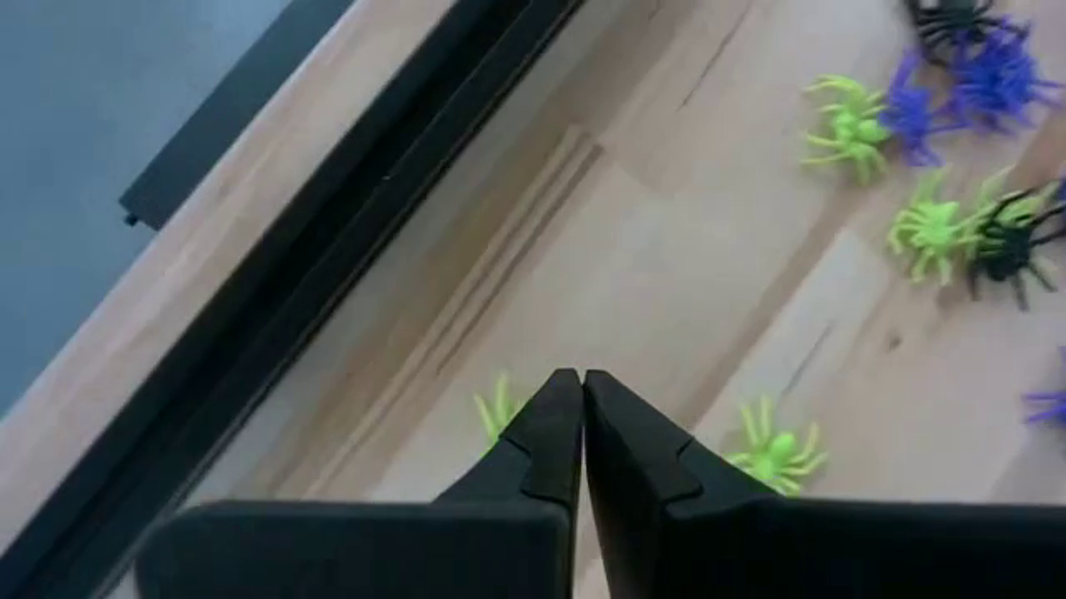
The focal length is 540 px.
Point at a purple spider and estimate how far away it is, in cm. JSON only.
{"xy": [996, 80], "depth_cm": 15.3}
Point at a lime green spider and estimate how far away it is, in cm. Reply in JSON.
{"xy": [926, 232], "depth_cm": 15.2}
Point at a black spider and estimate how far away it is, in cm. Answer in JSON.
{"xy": [1001, 260], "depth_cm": 15.4}
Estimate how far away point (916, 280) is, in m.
0.15
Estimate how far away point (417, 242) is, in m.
0.14
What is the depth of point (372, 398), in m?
0.14
